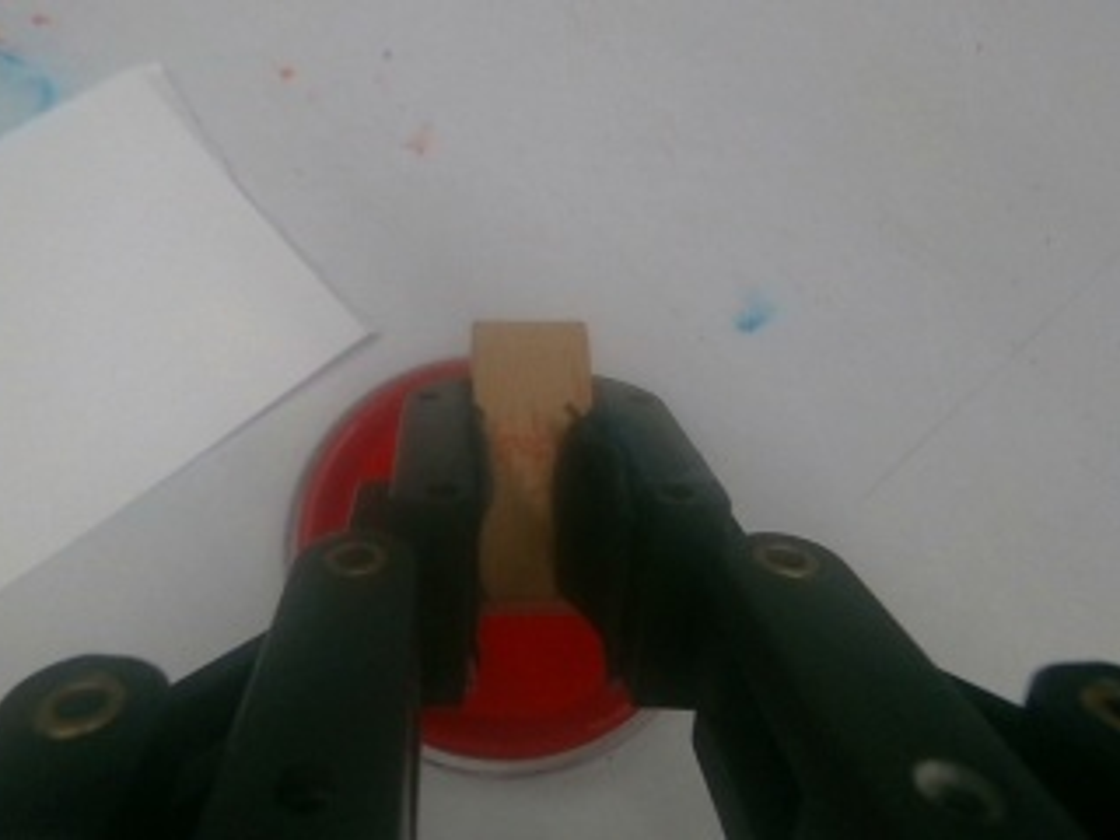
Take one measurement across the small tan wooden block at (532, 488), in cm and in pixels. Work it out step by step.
True size ≈ 4.0 cm
Edge pixels: (532, 323), (532, 607)
Size in the image = 607 − 323 = 284 px
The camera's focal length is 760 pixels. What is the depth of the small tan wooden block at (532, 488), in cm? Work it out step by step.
Distance from the camera = focal length × true size / size in the image = 760 × 4.0 / 284 = 10.7 cm
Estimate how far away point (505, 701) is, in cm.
13.1
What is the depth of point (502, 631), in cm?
13.4
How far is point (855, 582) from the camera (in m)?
0.07
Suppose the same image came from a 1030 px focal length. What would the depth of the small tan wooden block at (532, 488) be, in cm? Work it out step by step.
Distance from the camera = focal length × true size / size in the image = 1030 × 4.0 / 284 = 14.5 cm
